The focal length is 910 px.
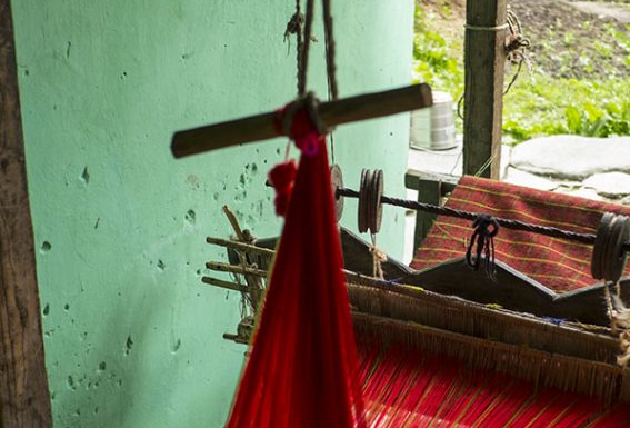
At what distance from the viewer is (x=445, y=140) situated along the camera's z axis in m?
5.87

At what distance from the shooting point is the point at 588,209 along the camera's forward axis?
2254 millimetres

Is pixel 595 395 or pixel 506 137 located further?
pixel 506 137

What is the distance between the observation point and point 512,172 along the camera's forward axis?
5566 millimetres

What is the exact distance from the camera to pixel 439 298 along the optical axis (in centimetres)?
170

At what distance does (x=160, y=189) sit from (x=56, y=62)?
448mm

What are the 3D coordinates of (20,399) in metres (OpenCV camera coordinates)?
(-0.45, 0.29, 1.45)

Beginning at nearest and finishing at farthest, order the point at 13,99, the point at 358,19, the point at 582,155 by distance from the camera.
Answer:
the point at 13,99, the point at 358,19, the point at 582,155

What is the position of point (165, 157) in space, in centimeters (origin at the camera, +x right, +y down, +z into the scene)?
(-35, -13, 219)

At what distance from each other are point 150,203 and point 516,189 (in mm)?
932

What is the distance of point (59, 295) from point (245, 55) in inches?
32.7

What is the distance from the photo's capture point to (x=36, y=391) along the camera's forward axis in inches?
58.1

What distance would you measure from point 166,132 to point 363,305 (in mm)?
686

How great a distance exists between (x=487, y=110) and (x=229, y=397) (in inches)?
48.2

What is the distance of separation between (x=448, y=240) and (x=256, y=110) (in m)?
0.64

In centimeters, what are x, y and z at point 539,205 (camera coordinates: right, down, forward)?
(58, -2, 232)

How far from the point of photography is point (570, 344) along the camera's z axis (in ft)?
5.13

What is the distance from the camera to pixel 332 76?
3.36 ft

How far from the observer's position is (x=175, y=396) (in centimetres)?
239

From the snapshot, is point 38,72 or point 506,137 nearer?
point 38,72

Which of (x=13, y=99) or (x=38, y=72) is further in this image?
(x=38, y=72)

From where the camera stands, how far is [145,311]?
222cm

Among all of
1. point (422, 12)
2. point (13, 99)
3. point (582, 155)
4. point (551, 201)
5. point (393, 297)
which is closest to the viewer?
point (13, 99)
